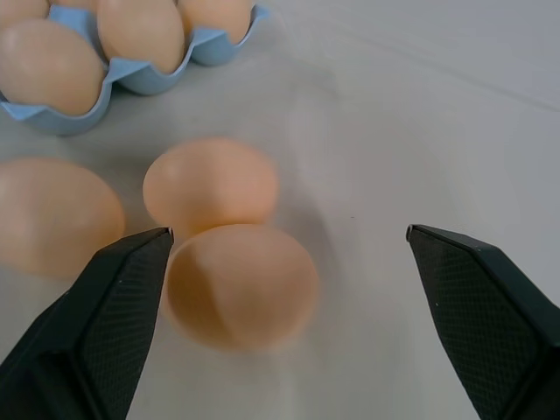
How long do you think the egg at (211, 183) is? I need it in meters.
0.052 m
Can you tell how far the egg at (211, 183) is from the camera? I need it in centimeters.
12.5 cm
